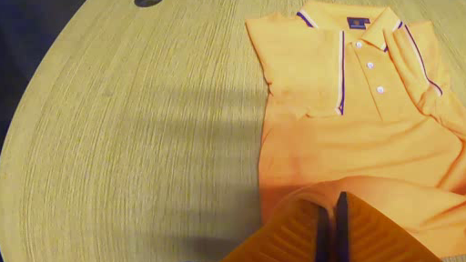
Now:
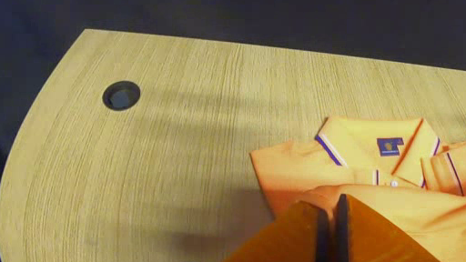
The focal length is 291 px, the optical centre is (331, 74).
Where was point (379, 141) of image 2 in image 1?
[349, 19]
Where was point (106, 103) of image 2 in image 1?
[137, 4]
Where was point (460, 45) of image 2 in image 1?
out of view
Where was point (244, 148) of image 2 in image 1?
[242, 20]
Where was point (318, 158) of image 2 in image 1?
[296, 24]
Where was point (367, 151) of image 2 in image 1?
[337, 22]
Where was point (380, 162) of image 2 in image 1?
[348, 30]
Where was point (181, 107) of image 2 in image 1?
[196, 1]
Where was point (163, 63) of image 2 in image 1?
out of view
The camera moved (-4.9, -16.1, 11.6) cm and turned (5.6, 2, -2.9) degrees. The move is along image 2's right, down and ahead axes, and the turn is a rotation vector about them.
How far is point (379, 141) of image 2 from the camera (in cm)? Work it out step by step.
Same point in image 1: (349, 19)
Lens distortion: too large to triangulate
Estimated depth ≈ 37.7 cm
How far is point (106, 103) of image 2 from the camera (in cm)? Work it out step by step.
Same point in image 1: (137, 4)
Lens distortion: too large to triangulate
Estimated depth ≈ 30.7 cm
